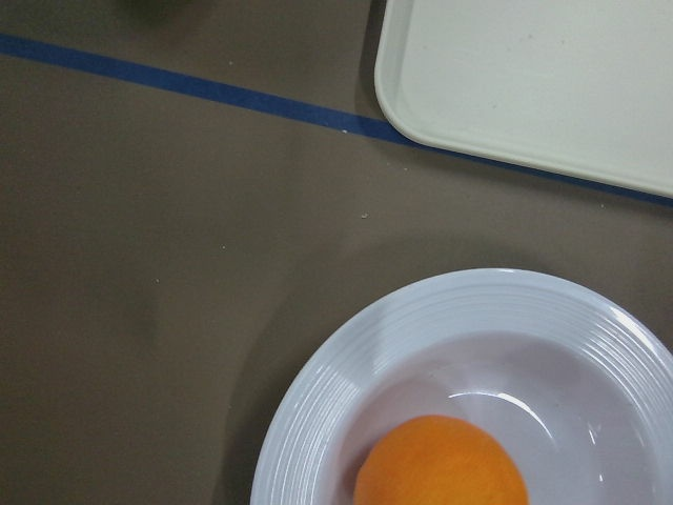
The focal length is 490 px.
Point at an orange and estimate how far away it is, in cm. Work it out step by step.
Position in the image: (437, 460)
Opposite edges: (366, 460), (511, 460)
Apparent size = 511 − 366 = 145 px
Actual size ≈ 6.2 cm
Depth = focal length × actual size ÷ apparent size = 490 × 6.2 ÷ 145 = 21.0 cm
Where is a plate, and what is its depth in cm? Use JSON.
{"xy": [519, 352], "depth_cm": 23.4}
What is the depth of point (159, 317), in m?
0.243
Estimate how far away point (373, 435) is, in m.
0.228
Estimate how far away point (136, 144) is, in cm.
24.7
